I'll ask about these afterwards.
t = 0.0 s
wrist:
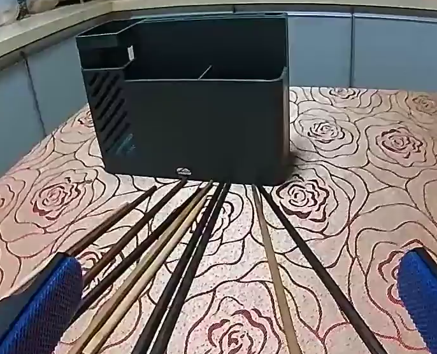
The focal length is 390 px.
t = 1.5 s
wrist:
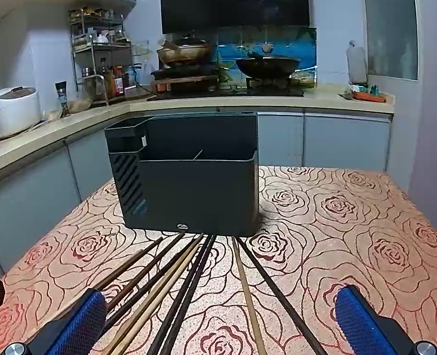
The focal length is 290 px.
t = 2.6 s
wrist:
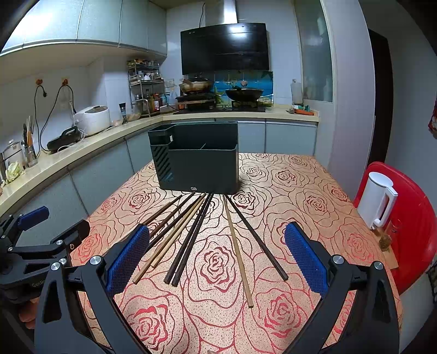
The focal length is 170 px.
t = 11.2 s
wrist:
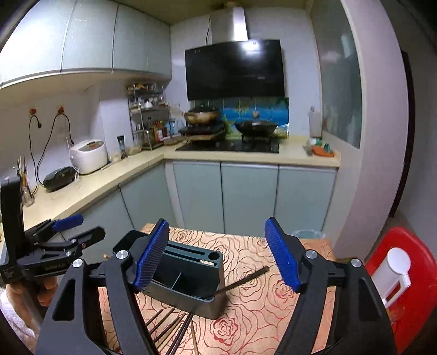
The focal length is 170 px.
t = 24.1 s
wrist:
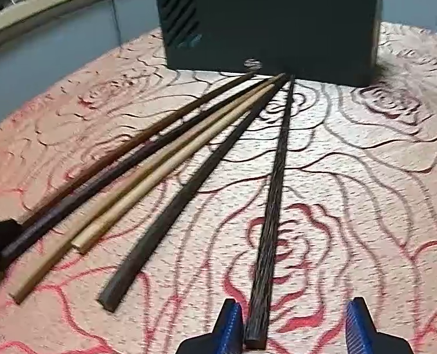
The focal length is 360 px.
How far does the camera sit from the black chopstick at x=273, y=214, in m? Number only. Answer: 0.170
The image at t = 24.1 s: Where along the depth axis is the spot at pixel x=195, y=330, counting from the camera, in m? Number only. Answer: 0.127
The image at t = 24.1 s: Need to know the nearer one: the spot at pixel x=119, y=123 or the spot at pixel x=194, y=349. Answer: spot at pixel x=194, y=349
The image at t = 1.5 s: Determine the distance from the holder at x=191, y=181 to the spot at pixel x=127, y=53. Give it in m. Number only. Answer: 1.663
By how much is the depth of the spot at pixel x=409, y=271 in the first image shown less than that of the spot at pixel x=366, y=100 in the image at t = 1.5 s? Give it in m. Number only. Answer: 1.008
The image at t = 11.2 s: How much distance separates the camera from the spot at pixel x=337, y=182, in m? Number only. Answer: 0.835
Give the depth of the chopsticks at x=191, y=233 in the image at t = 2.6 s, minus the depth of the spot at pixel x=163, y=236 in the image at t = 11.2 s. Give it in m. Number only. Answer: 0.188
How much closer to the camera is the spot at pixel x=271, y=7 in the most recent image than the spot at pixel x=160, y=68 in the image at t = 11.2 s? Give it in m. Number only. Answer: 0.993
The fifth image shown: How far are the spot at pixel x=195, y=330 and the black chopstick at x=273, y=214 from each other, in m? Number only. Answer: 0.069
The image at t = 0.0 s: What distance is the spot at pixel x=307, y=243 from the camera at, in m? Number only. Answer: 0.323
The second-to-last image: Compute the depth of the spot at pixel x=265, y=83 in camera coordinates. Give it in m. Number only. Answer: 1.154
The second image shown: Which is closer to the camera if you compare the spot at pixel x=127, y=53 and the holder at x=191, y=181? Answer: holder at x=191, y=181
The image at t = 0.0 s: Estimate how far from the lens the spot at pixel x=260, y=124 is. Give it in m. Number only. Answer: 0.366
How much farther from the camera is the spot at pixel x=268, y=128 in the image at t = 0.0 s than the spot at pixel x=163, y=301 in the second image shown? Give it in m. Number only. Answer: 0.080
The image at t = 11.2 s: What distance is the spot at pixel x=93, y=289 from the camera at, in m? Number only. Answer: 0.055
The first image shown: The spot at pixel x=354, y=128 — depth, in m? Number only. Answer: 0.497
